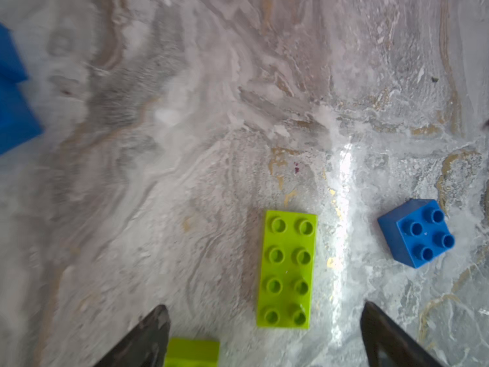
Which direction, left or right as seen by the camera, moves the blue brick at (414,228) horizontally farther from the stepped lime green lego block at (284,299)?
right

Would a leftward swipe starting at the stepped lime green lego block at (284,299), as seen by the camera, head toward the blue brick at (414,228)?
no

